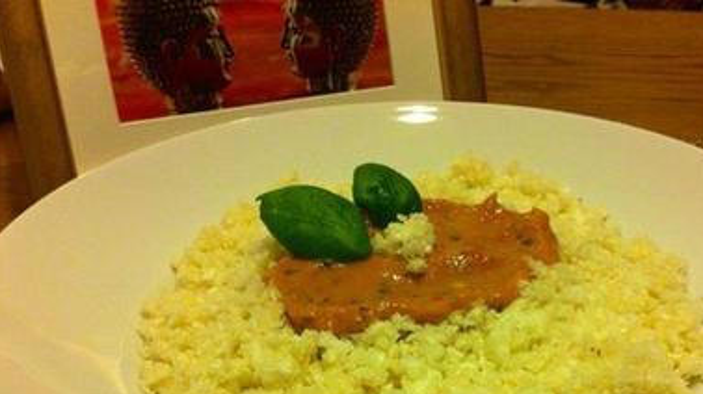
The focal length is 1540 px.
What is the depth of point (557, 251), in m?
0.53
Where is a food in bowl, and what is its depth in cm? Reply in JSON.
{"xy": [430, 365], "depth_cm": 47.9}
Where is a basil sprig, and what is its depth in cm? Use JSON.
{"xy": [337, 214], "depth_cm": 51.2}
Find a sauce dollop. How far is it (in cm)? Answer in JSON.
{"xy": [426, 294], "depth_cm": 50.2}
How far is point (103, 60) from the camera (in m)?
0.63
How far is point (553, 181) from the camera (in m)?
0.59
